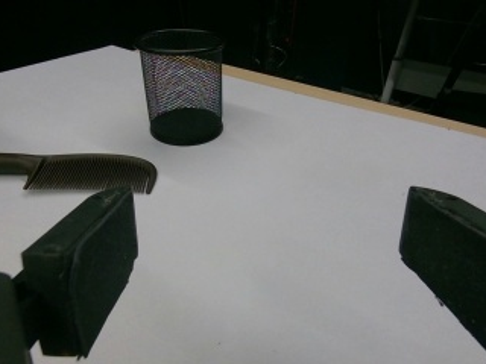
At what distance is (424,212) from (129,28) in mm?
1625

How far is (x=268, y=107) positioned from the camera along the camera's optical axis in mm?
435

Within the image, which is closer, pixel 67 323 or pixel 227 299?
pixel 67 323

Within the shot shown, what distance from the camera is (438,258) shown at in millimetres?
83

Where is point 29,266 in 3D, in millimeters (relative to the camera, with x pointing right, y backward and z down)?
(-40, -62, 16)

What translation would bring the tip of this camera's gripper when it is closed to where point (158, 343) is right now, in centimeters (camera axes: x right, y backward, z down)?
(-5.4, -6.8, 8.3)

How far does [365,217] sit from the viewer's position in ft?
0.881

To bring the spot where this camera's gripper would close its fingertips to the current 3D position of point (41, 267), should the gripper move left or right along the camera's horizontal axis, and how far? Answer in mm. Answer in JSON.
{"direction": "left", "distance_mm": 45}

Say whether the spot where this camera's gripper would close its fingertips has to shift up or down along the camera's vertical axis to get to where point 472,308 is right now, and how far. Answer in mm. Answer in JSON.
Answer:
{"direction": "down", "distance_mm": 21}

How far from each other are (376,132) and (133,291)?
0.314 m

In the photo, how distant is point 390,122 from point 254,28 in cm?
161.7

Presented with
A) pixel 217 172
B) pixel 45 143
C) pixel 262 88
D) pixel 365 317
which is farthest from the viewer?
pixel 262 88

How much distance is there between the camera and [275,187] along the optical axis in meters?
0.296

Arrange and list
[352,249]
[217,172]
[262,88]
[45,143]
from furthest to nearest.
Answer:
1. [262,88]
2. [45,143]
3. [217,172]
4. [352,249]

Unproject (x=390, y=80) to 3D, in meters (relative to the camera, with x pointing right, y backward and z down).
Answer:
(0.695, -1.550, -0.474)

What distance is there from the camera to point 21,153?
1.067 feet

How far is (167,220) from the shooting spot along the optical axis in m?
0.258

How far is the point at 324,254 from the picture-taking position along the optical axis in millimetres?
237

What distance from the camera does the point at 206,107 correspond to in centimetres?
33.5

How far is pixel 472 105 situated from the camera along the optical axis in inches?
39.57

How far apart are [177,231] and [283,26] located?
1.965 meters

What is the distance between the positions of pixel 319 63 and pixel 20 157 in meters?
1.899

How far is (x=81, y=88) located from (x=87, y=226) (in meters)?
0.459

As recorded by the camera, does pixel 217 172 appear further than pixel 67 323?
Yes

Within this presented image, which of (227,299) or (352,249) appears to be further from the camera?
(352,249)

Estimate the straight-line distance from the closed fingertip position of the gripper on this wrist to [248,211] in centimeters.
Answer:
15.8

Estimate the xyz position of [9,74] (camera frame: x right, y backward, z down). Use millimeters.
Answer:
(-354, -494, -163)
